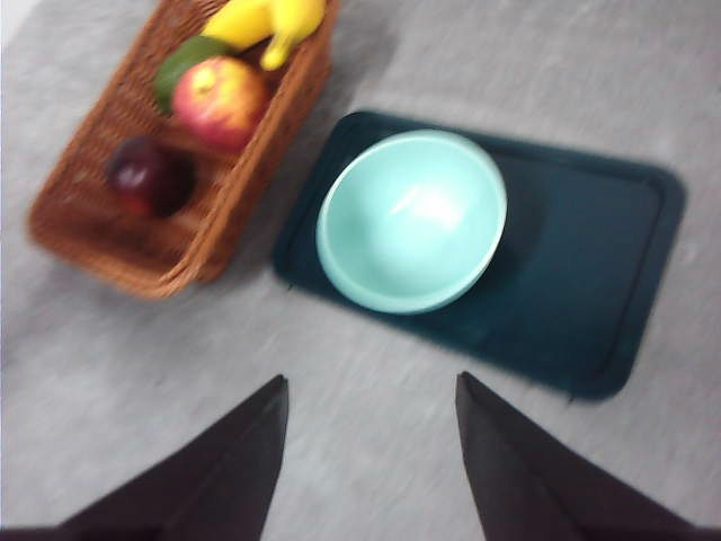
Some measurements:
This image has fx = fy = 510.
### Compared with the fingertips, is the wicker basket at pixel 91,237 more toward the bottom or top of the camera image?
The wicker basket at pixel 91,237 is nearer the top of the camera image than the fingertips.

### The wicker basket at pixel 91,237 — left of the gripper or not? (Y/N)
Y

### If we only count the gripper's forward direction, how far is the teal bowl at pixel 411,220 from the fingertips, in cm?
That'd be 25.7 centimeters.

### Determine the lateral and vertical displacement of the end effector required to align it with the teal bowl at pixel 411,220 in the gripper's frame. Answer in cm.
In the gripper frame, pointing the fingers straight at the teal bowl at pixel 411,220 calls for a shift of 3.1 centimeters right and 3.0 centimeters down.

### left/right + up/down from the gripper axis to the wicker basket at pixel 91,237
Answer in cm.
Move the gripper 24.3 centimeters left and 6.4 centimeters down.

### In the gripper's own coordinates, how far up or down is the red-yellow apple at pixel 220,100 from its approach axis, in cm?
The gripper should go 5.1 centimeters up.

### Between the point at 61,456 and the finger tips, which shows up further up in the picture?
The finger tips are further up in the picture.

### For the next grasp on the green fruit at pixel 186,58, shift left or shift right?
Looks like left.

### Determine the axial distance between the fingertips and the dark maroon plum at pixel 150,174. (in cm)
Still 30.4 centimeters.

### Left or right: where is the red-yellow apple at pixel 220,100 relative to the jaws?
Hmm, left.

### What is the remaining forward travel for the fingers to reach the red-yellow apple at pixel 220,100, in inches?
It's 12.1 inches.

